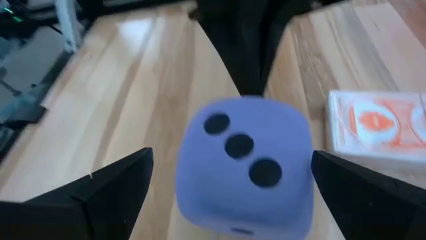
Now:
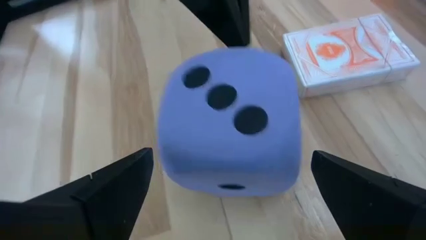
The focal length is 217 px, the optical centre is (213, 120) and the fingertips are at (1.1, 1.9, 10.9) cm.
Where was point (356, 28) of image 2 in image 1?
[414, 105]
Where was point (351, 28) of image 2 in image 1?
[407, 103]
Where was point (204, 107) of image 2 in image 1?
[220, 152]
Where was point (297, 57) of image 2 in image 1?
[337, 119]
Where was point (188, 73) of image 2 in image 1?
[209, 117]
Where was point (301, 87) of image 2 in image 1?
[331, 150]
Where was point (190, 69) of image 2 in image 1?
[211, 113]
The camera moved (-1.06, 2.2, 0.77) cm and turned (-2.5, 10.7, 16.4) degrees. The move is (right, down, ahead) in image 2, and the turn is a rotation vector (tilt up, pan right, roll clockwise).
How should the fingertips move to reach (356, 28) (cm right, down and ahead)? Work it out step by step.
Match in image 1: (414, 105)
Lens distortion: small
Corrected for the turn = (414, 105) rotated by (2.5, -10.7, -16.4) degrees = (339, 54)
Shift in y = 54 − 28 = 26 px
Pixels from centre = 54 − 120 = -66 px
Depth = (focal length × move down − pixels from centre × move ahead) ÷ shift = (217 × 2.2 − (-66) × 0.77) ÷ 26 = (477.4 − (-50.82)) ÷ 26 = 528.22 ÷ 26 = 20.3 cm
Right of the camera ≈ 13.6 cm
Down from the camera ≈ -8.7 cm
From the fingertips = (right, down, depth) − fingertips = (13.6, -8.7, 20.3) − (1.1, 1.9, 10.9) = (12.5, -10.6, 9.4) cm
Would the fingertips close on that exact spot? no
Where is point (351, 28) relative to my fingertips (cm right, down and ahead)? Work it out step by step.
Match in image 1: (407, 103)
Lens distortion: small
Corrected for the turn = (407, 103) rotated by (2.5, -10.7, -16.4) degrees = (334, 54)
Shift in y = 54 − 28 = 26 px
Pixels from centre = 54 − 120 = -66 px
Depth = (focal length × move down − pixels from centre × move ahead) ÷ shift = (217 × 2.2 − (-66) × 0.77) ÷ 26 = (477.4 − (-50.82)) ÷ 26 = 528.22 ÷ 26 = 20.3 cm
Right of the camera ≈ 13.1 cm
Down from the camera ≈ -8.7 cm
From the fingertips = (right, down, depth) − fingertips = (13.1, -8.7, 20.3) − (1.1, 1.9, 10.9) = (12.0, -10.6, 9.4) cm
Would the fingertips close on that exact spot? no
